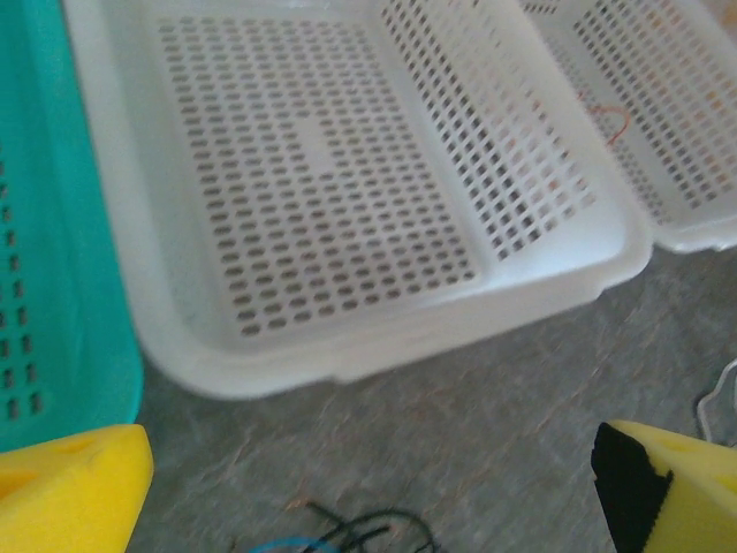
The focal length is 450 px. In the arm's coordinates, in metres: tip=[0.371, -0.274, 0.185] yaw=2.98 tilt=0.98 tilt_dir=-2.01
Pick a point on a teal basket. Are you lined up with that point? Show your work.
Teal basket: pixel (96, 348)
Going straight down, the gripper lands at: (251, 482)
Error right in the picture ≈ -0.067 m
Error up in the picture ≈ 0.033 m
Picture right, in the arm's axes = (cos(yaw), sin(yaw)) = (cos(2.98), sin(2.98)) = (-0.987, 0.161)
Picture up, in the arm's axes = (-sin(yaw), cos(yaw)) = (-0.161, -0.987)
Move = error right × picture right + error up × picture up = -0.067 × (-0.987, 0.161) + 0.033 × (-0.161, -0.987) = (0.061, -0.043) m
New position = tip + move = (0.371, -0.274) + (0.061, -0.043) = (0.432, -0.317) m
Distance to move = √(0.061² + (-0.043)²) = 0.075 m
Lined up (within 0.02 m)? 0.075 ≥ 0.02, so no
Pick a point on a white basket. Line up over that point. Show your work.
White basket: pixel (357, 189)
Going straight down, the gripper lands at: (251, 482)
Error right in the picture ≈ 0.051 m
Error up in the picture ≈ 0.192 m
Picture right, in the arm's axes = (cos(yaw), sin(yaw)) = (cos(2.98), sin(2.98)) = (-0.987, 0.161)
Picture up, in the arm's axes = (-sin(yaw), cos(yaw)) = (-0.161, -0.987)
Move = error right × picture right + error up × picture up = 0.051 × (-0.987, 0.161) + 0.192 × (-0.161, -0.987) = (-0.081, -0.181) m
New position = tip + move = (0.371, -0.274) + (-0.081, -0.181) = (0.290, -0.455) m
Distance to move = √((-0.081)² + (-0.181)²) = 0.198 m
Lined up already (within 0.02 m)? 0.198 ≥ 0.02, so no
